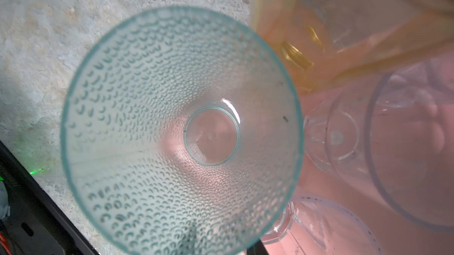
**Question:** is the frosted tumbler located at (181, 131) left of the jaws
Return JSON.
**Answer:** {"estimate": true}

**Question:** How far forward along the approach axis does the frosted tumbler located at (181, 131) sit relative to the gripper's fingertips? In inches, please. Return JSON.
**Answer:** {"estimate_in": 3.4}

